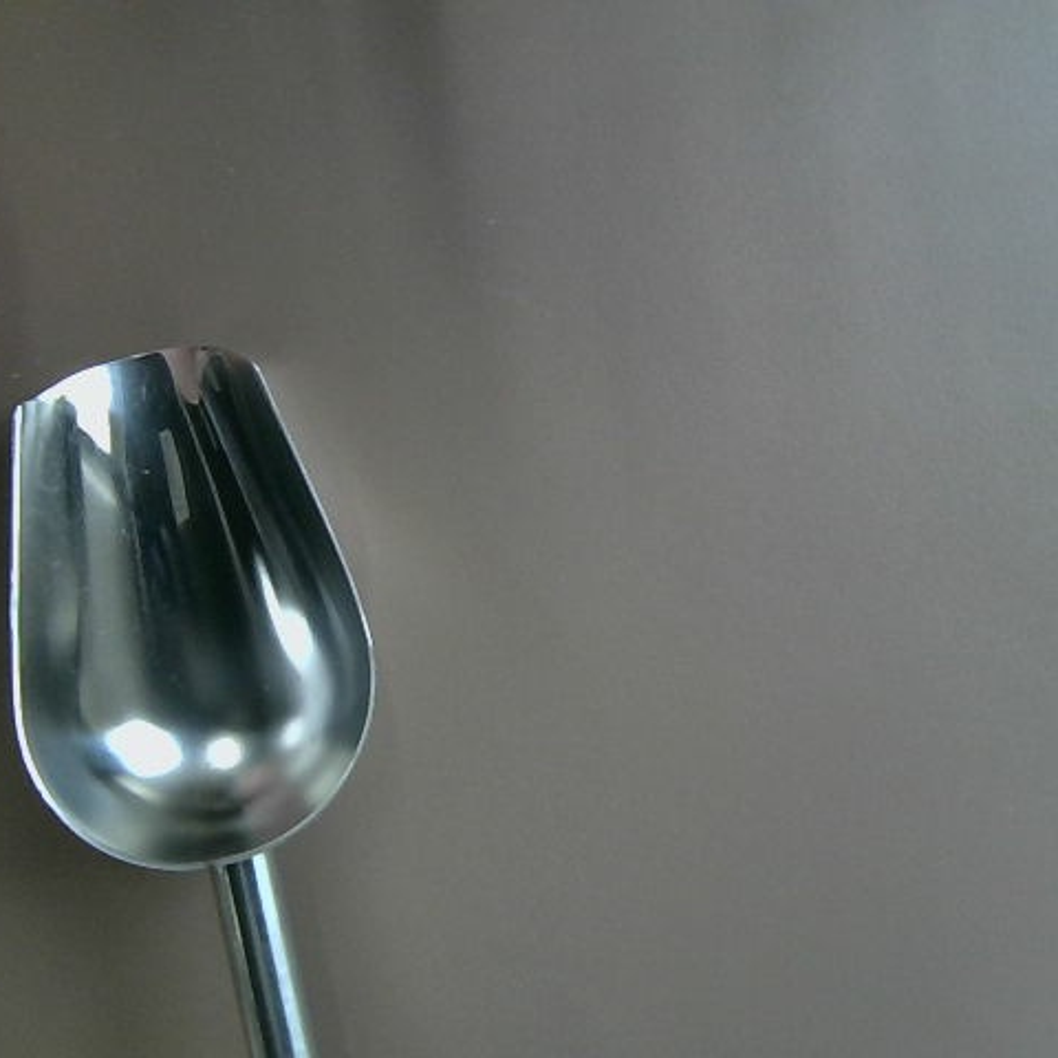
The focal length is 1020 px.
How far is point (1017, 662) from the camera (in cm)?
34.2
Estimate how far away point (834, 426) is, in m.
0.331
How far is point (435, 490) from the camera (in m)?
0.320
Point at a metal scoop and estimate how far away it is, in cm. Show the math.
Location: (192, 644)
Edge pixels: (14, 703), (369, 703)
Size in pixels = 369 - 14 = 355 px
Real size ≈ 9.6 cm
Distance from the camera = focal length * real size / size in pixels = 1020 * 9.6 / 355 = 27.6 cm
